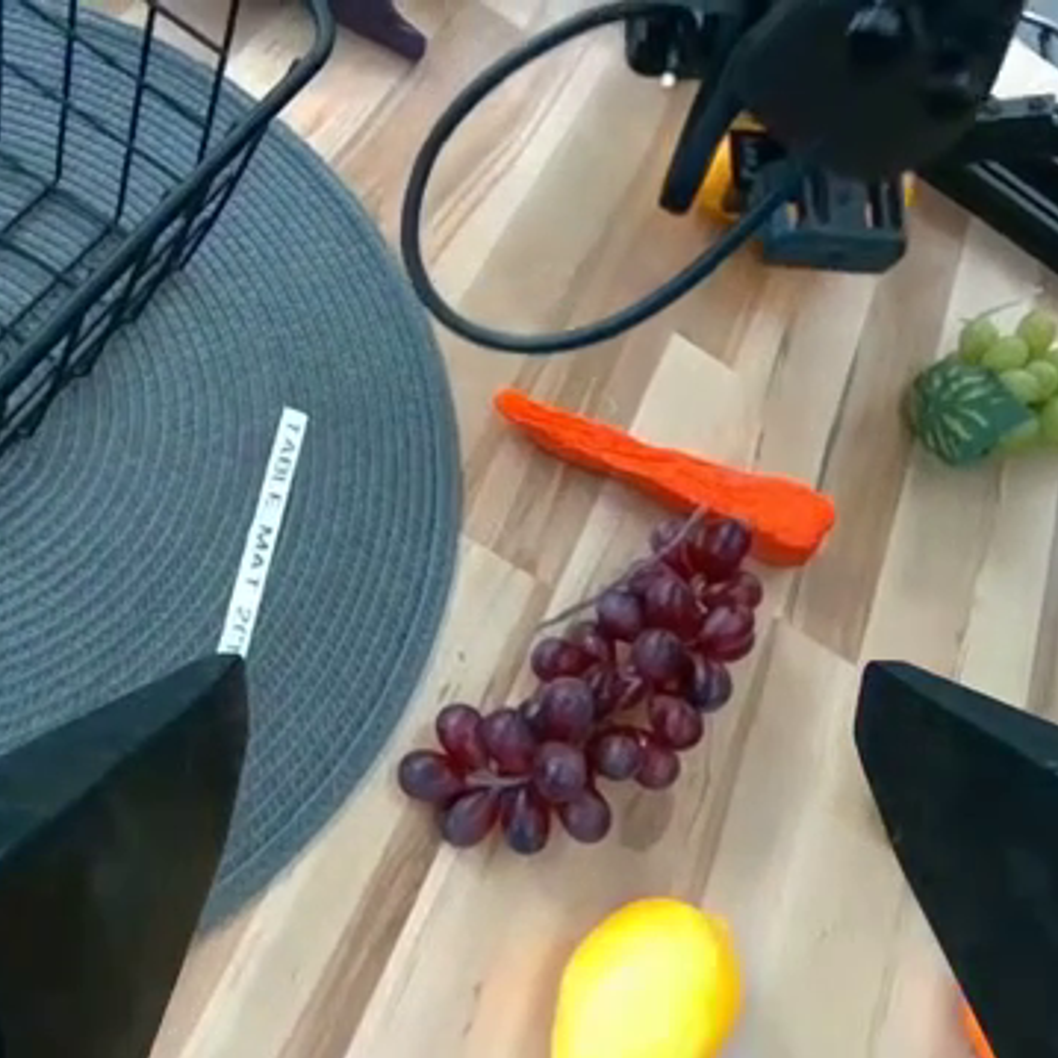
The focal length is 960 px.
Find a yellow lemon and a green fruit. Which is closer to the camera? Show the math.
Yellow lemon: at (652, 971), depth ≈ 28.5 cm
Green fruit: at (1006, 355), depth ≈ 44.2 cm
Compare the depths: 28.5 < 44.2
Answer: yellow lemon
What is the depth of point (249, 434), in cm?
34.2
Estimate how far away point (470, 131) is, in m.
0.43
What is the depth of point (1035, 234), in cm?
54.8
